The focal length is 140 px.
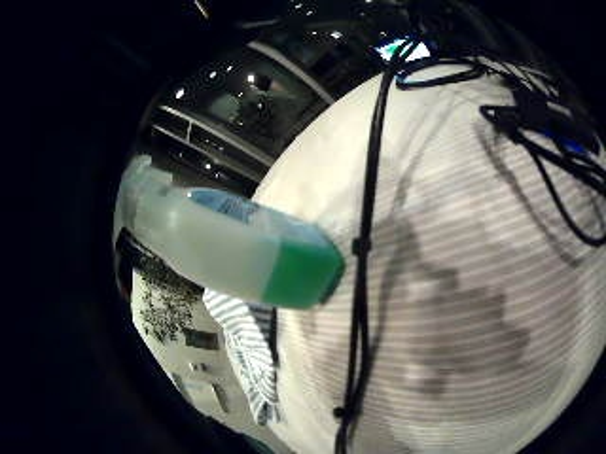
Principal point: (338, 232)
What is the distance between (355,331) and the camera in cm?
7.2

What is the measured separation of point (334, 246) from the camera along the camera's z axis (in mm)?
125
